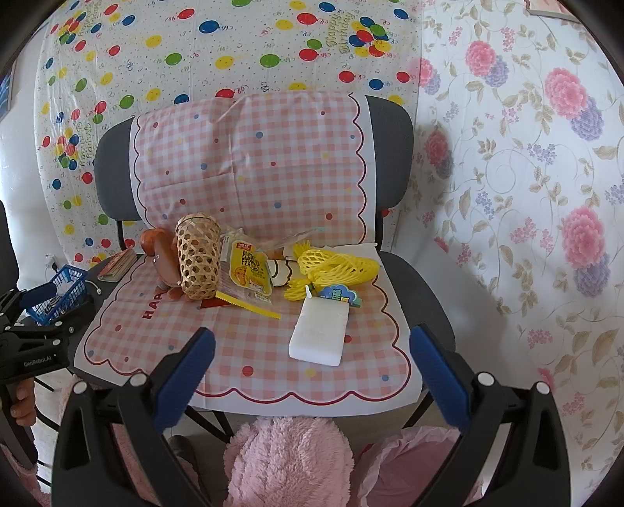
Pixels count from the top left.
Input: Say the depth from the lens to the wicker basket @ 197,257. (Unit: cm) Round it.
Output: 35 centimeters.
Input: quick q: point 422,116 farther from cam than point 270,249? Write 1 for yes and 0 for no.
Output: 1
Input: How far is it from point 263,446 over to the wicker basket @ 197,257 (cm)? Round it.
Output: 29 centimeters.
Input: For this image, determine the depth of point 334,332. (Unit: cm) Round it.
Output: 32 centimeters.
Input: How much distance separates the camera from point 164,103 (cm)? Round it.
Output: 46 centimeters.
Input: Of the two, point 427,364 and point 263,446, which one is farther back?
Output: Point 263,446.
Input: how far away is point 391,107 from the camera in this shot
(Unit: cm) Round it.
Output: 44 centimeters.
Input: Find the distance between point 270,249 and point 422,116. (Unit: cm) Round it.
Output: 63 centimeters.
